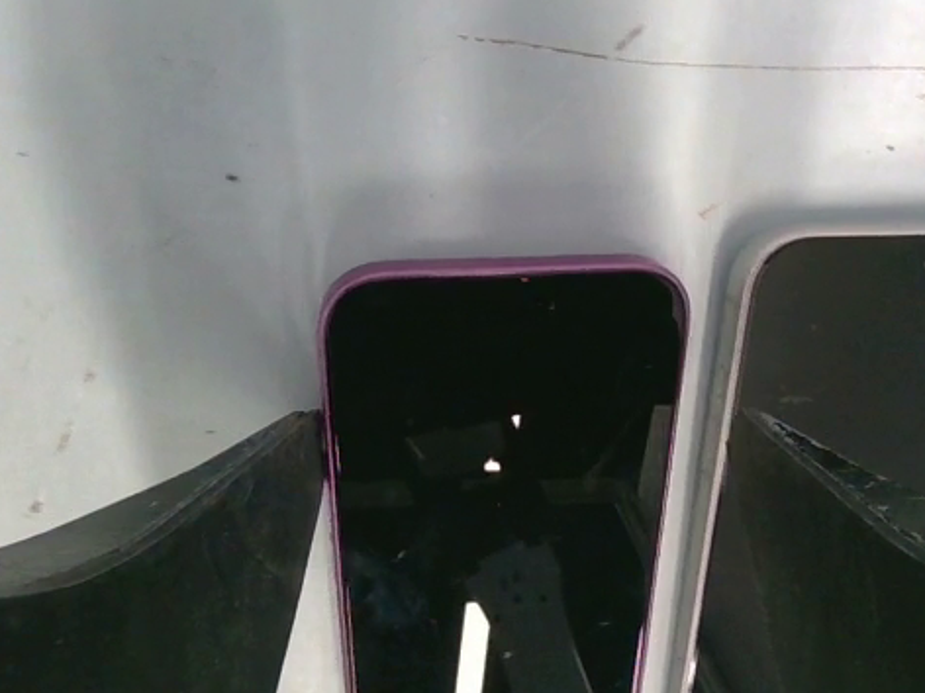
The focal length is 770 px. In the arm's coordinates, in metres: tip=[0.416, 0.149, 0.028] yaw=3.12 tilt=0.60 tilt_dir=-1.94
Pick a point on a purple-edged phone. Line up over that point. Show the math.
Purple-edged phone: at (494, 533)
Where the gripper would land: (519, 415)
Offset right in the image: about -0.005 m
Offset up in the image: about -0.028 m
Image right, in the arm's axes = (cos(yaw), sin(yaw)) = (cos(3.12), sin(3.12)) = (-1.000, 0.022)
Image up, in the arm's axes = (-sin(yaw), cos(yaw)) = (-0.022, -1.000)
Move = offset right * image right + offset up * image up = -0.005 * (-1.000, 0.022) + (-0.028) * (-0.022, -1.000) = (0.006, 0.028) m
Goal = tip + move = (0.416, 0.149) + (0.006, 0.028) = (0.422, 0.177) m
Distance to move = sqrt(0.006^2 + 0.028^2) = 0.029 m
Lined up before the move (within 0.02 m)? 0.029 >= 0.02, so no
